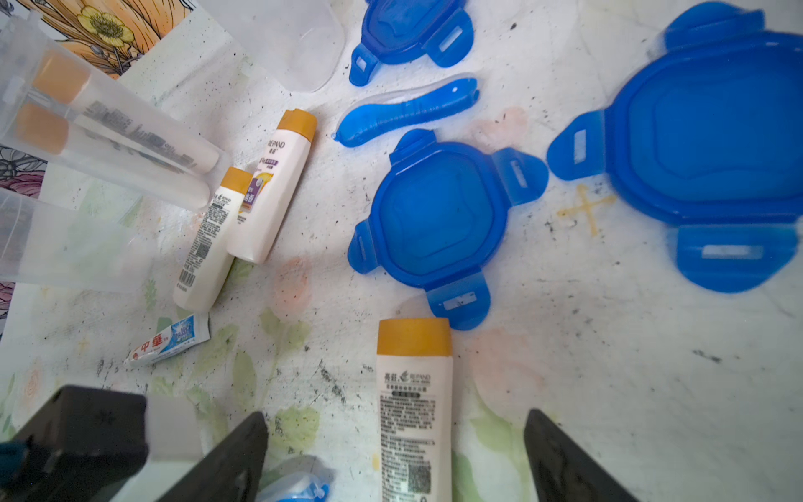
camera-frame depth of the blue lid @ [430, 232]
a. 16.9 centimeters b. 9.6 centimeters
a.
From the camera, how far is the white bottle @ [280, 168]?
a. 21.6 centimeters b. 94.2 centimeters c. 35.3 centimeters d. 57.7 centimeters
a.
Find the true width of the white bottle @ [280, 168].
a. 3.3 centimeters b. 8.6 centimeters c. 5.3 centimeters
a.
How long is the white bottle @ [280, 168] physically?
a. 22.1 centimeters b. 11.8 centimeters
b.
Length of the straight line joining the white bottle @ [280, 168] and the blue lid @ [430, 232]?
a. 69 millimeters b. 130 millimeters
b.
